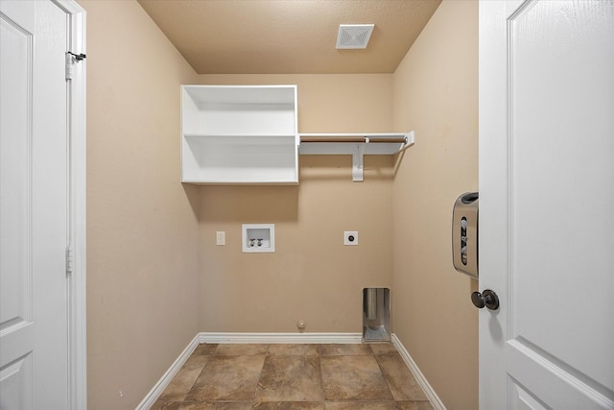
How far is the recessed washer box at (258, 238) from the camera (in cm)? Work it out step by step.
Edge pixels: (241, 238), (274, 238)
True size: about 31.6 cm
Apparent size = 274 - 241 = 33 px
Focal length: about 250 px
Distance = focal length * true size / apparent size = 250 * 31.6 / 33 = 239.4 cm
